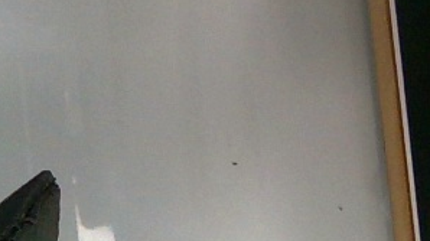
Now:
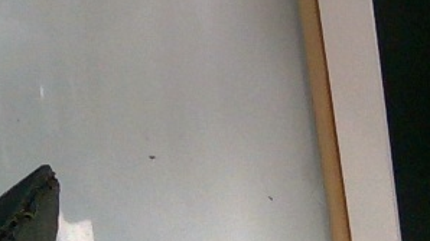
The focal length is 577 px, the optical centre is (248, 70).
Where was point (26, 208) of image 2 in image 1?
on the gripper
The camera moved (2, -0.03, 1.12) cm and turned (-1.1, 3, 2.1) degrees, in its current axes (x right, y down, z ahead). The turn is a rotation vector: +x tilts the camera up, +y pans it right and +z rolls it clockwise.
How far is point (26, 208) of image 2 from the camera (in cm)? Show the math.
Match in image 1: it moves with the camera, so can't triangulate
Depth ≈ 8.7 cm
